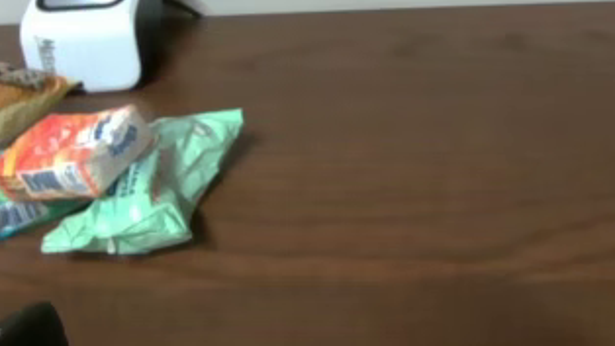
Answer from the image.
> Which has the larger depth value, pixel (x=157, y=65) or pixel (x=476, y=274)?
Pixel (x=157, y=65), it's more distant.
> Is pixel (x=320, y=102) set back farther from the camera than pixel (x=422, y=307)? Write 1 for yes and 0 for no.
1
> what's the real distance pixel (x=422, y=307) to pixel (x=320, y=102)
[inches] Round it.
It comes to 8 inches.
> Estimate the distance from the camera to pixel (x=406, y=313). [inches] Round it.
12 inches.
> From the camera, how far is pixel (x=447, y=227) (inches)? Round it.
14 inches, roughly.
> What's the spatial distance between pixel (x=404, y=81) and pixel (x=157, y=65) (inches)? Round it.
It comes to 8 inches.
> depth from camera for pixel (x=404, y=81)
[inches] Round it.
Roughly 19 inches from the viewpoint.
